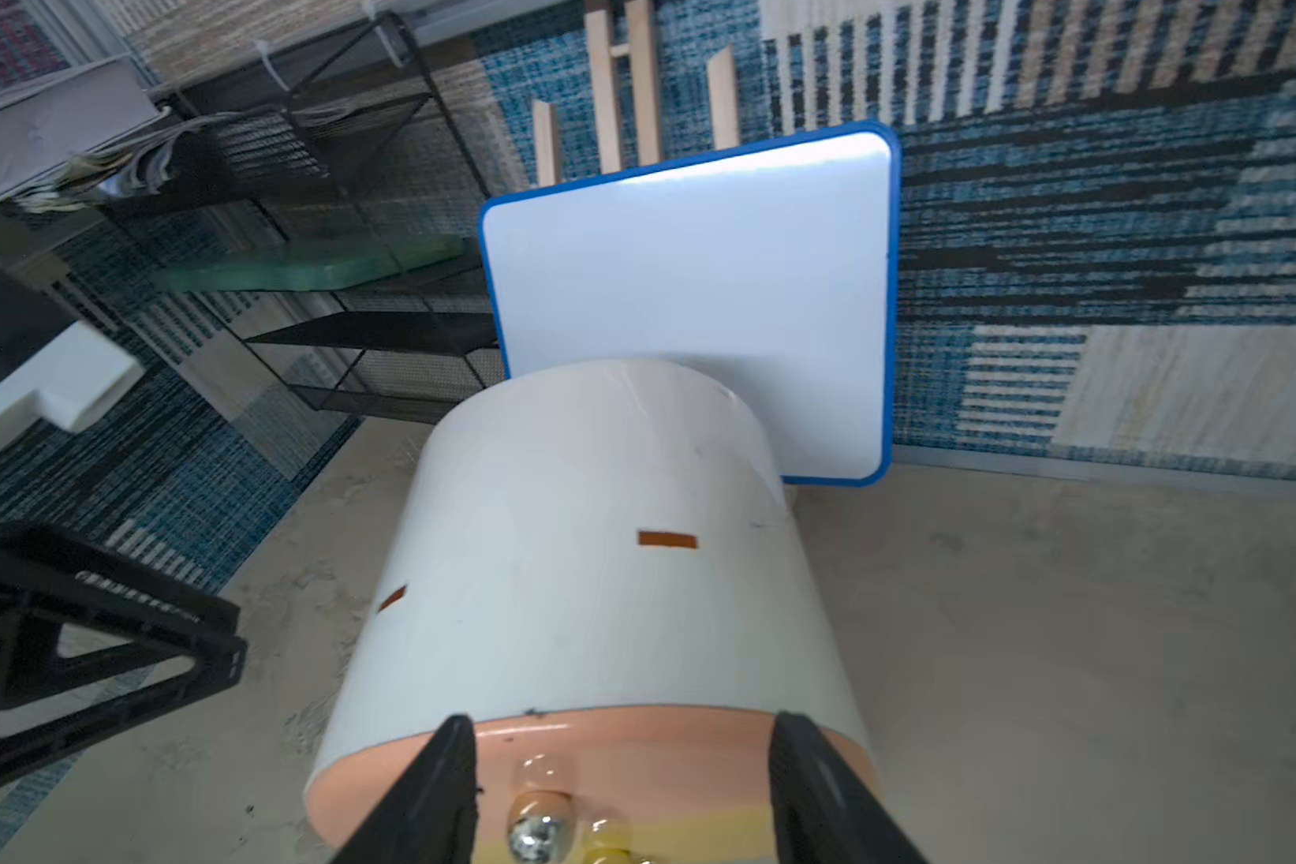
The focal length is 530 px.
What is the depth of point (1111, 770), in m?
0.303
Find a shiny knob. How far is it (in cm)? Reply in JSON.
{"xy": [541, 819], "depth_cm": 17.1}
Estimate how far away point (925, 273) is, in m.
0.397
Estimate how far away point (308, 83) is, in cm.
43.0
